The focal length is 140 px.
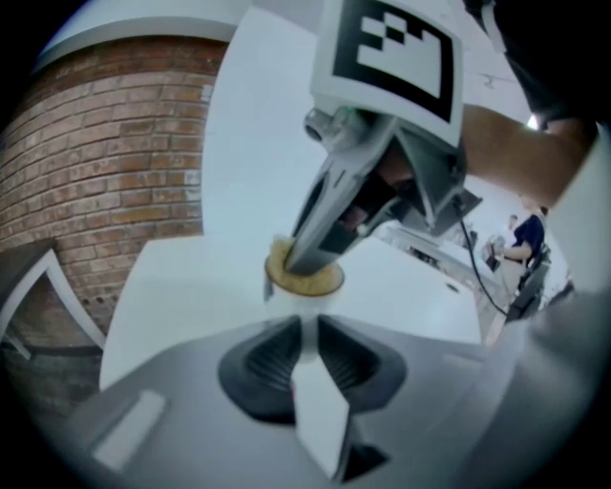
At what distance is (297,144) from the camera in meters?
0.376

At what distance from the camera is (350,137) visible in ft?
0.242

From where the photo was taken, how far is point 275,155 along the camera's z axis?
35.7cm

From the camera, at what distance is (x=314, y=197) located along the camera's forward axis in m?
0.136

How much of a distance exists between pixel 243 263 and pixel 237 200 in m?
0.188

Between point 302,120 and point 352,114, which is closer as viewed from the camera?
point 352,114

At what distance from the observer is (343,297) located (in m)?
0.236

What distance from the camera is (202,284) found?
0.634 feet

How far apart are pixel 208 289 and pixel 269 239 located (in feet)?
0.734

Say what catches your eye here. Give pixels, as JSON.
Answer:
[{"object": "brick wall", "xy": [115, 143]}]

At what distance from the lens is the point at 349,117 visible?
66 mm

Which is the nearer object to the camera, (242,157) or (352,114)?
(352,114)

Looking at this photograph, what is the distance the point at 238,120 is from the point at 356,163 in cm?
37.0

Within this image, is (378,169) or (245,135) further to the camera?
(245,135)

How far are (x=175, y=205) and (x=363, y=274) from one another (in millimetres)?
629

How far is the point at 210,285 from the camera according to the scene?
197mm

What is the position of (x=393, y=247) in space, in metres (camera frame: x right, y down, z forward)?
(0.357, 0.014, 0.534)

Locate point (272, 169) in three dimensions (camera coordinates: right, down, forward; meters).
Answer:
(-0.095, -0.211, 0.372)
